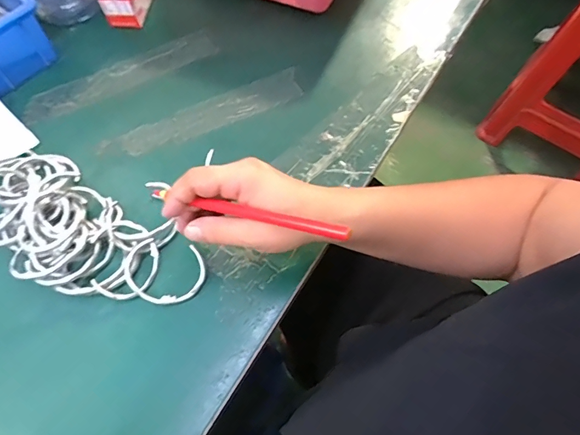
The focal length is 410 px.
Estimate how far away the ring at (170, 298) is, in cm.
35.1
